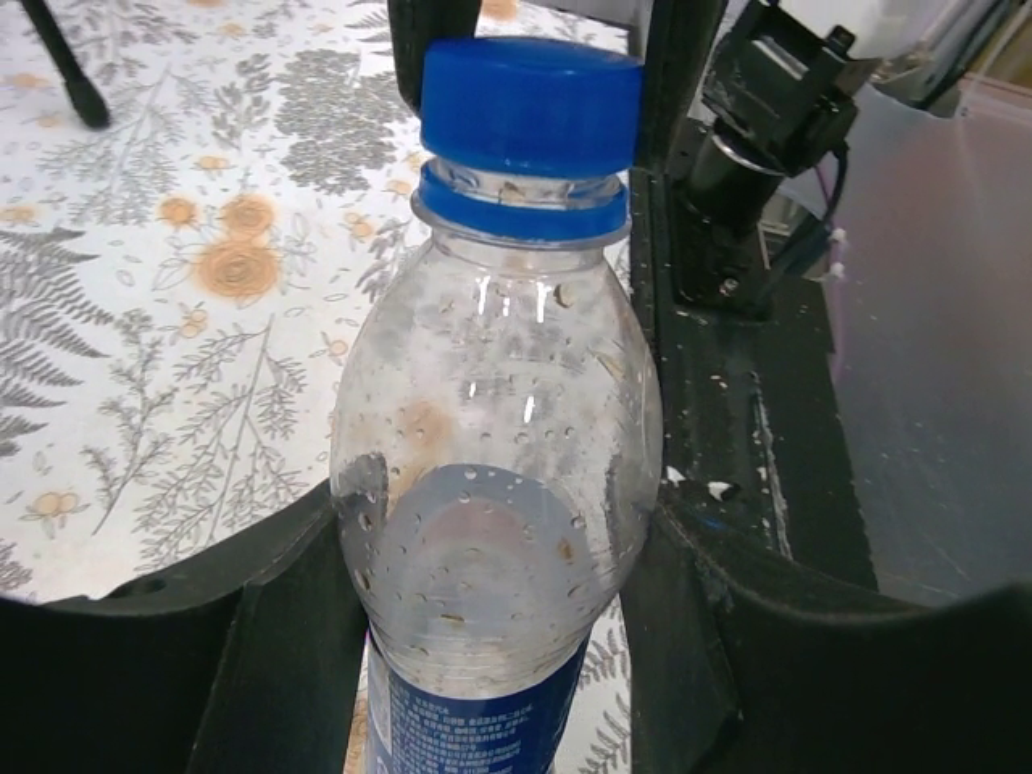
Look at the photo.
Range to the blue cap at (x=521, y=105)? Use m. I'd say 0.076m.
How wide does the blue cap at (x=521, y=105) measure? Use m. I'd estimate 0.028m.
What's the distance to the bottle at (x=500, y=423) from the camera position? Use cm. I'd estimate 9.2cm.
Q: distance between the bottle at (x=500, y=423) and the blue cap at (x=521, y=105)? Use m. Around 0.042m.
